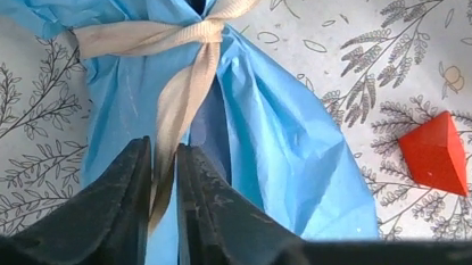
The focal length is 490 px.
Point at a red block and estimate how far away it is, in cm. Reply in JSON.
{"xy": [435, 155], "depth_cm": 22.7}
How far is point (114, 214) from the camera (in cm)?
8.9
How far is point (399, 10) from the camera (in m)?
0.247
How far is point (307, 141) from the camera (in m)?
0.173
